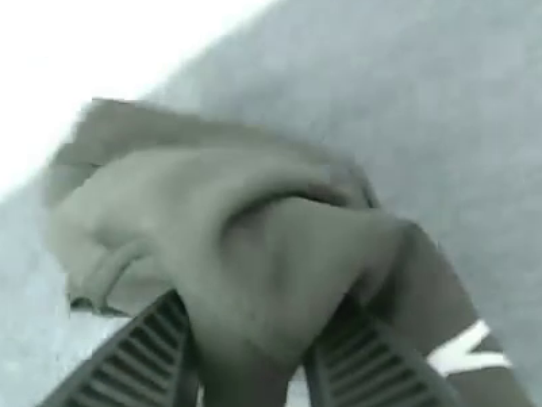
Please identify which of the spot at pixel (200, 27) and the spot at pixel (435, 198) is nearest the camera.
The spot at pixel (435, 198), by the look of it.
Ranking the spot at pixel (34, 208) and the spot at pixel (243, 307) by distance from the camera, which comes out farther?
The spot at pixel (34, 208), it's more distant.
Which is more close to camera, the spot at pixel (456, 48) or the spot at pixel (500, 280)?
The spot at pixel (500, 280) is closest.
